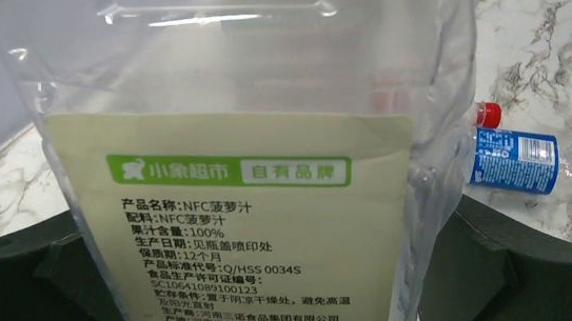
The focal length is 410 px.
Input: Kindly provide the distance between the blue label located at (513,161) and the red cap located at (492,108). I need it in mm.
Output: 86 mm
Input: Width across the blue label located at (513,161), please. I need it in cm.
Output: 7.5 cm
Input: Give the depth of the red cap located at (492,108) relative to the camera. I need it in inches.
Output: 18.4 in
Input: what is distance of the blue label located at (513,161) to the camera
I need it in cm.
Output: 39.9 cm
